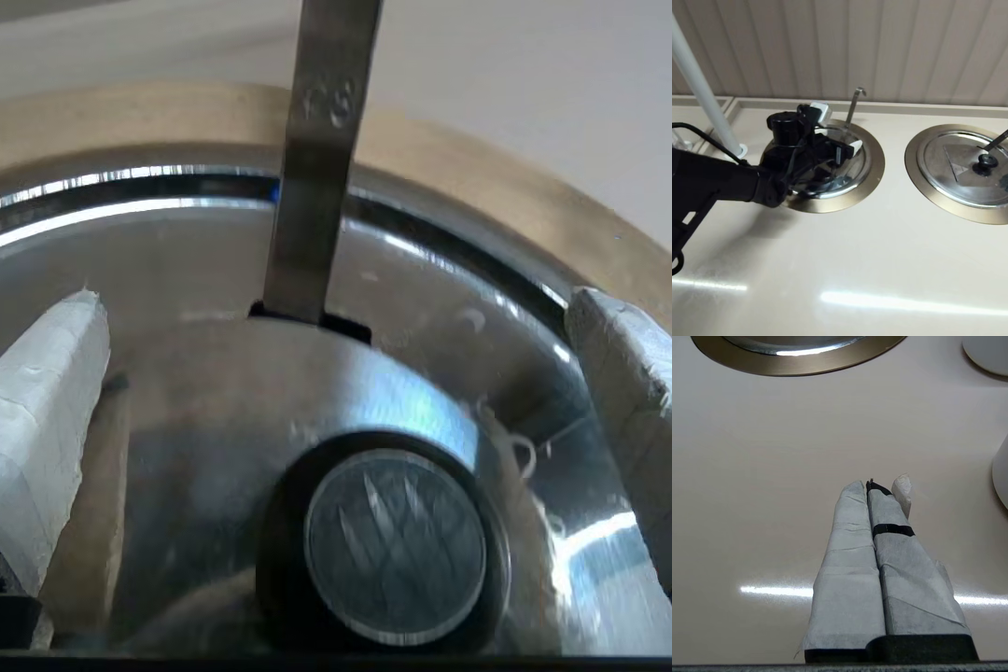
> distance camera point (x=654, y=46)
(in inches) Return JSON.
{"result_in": 9.2}
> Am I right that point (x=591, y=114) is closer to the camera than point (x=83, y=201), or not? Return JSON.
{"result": false}
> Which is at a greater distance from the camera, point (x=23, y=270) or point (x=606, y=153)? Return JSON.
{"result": "point (x=606, y=153)"}
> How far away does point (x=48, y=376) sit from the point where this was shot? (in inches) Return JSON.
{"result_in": 3.8}
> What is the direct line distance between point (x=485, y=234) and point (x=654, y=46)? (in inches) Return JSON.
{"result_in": 5.5}
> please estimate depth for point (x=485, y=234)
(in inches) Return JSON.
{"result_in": 6.0}
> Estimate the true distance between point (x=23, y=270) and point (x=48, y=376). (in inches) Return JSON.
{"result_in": 2.0}
